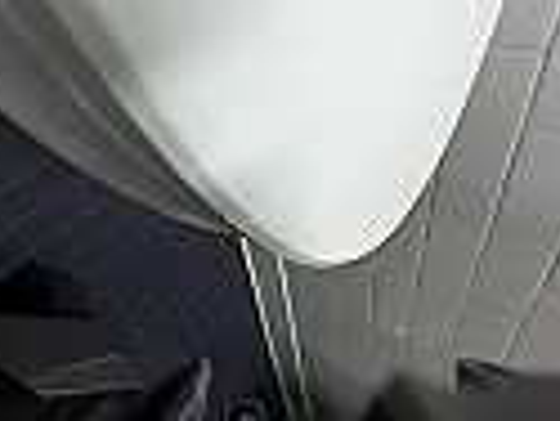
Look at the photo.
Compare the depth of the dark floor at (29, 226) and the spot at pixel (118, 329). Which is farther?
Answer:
the spot at pixel (118, 329)
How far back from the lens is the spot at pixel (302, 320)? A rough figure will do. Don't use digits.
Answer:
one hundred three centimetres
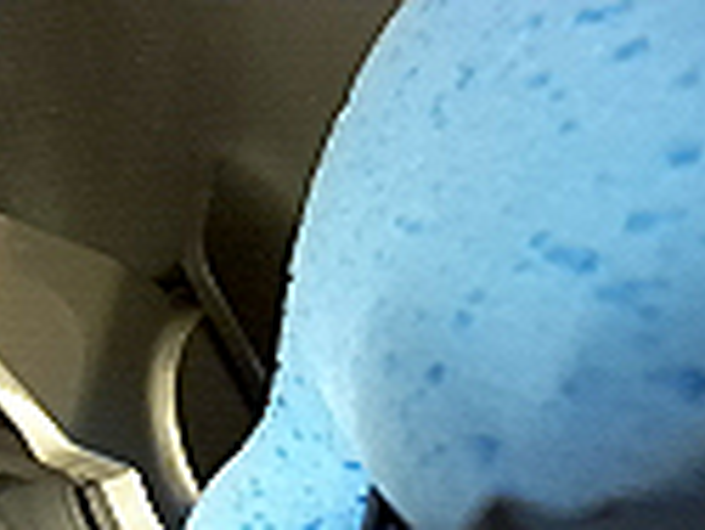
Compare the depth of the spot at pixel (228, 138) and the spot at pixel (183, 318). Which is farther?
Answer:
the spot at pixel (228, 138)
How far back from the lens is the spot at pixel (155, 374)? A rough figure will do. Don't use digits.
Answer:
seventeen centimetres
